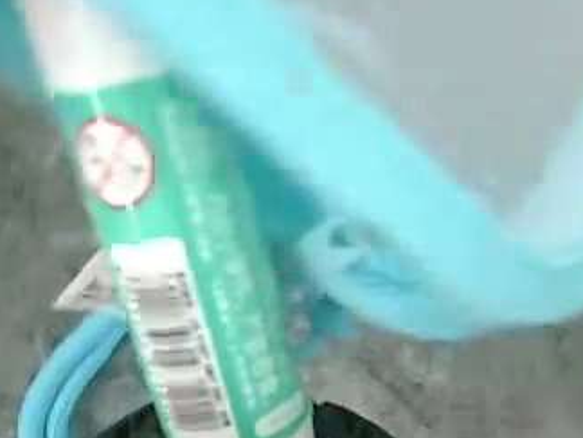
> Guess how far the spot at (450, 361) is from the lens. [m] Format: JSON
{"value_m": 0.198}
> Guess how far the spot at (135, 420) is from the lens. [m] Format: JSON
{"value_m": 0.121}
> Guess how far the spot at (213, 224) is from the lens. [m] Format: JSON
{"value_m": 0.104}
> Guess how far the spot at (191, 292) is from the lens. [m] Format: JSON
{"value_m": 0.106}
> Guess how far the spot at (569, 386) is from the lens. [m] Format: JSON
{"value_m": 0.200}
